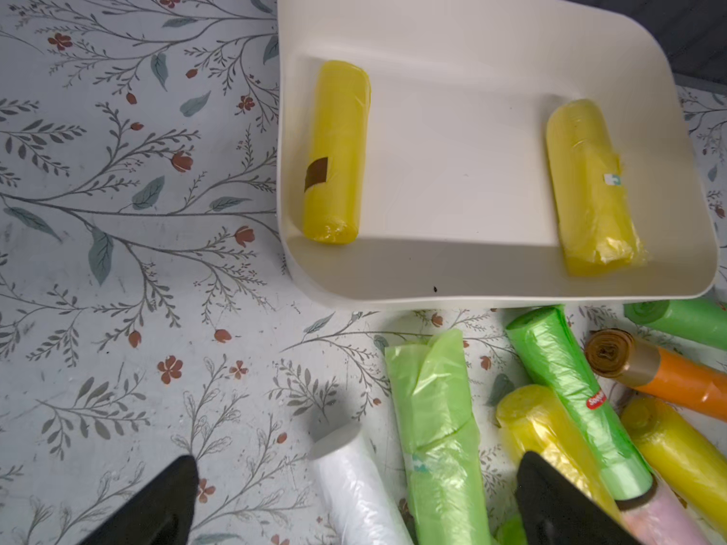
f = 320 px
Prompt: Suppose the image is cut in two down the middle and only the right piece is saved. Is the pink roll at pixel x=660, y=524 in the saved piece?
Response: yes

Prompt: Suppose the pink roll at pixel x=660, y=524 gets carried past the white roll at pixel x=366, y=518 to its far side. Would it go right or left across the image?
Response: left

